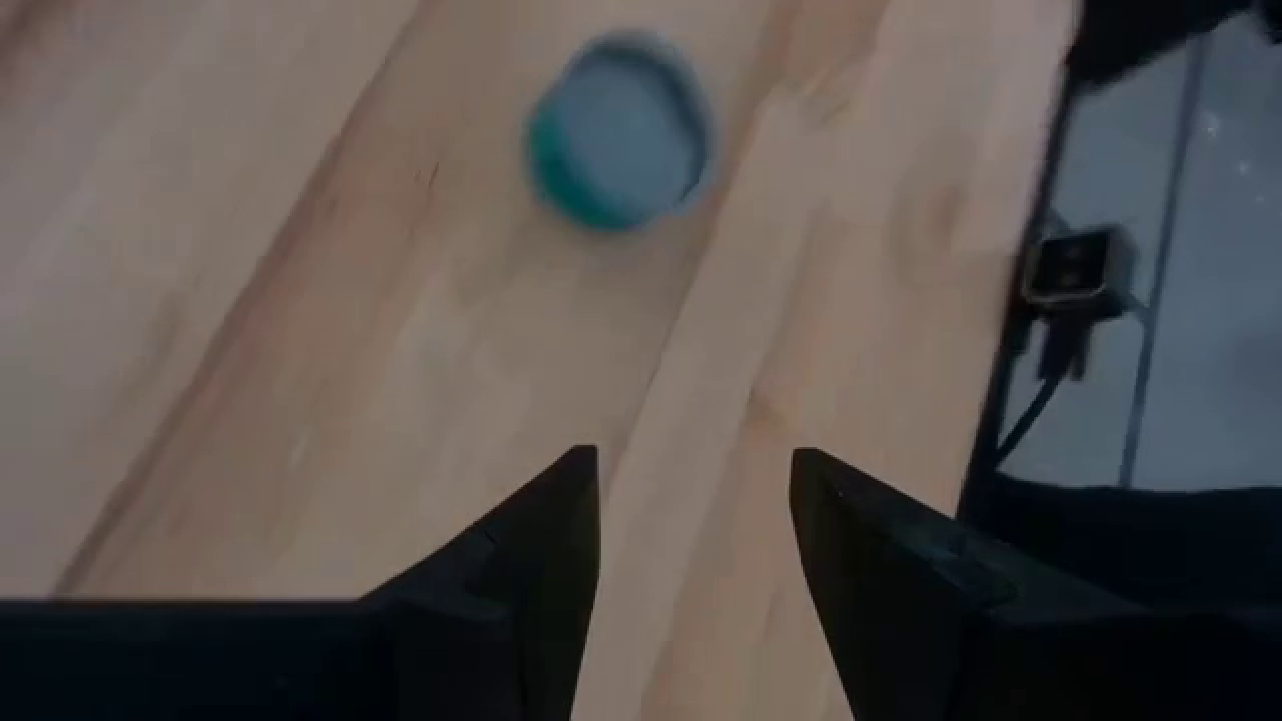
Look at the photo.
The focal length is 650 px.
Query: Estimate how far from the lens the can is. Give it in cm. Round it. Answer in JSON.
Result: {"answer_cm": 23}
Query: Does the can measure less than 10 centimeters from side to side? Answer in JSON.
Result: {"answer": true}
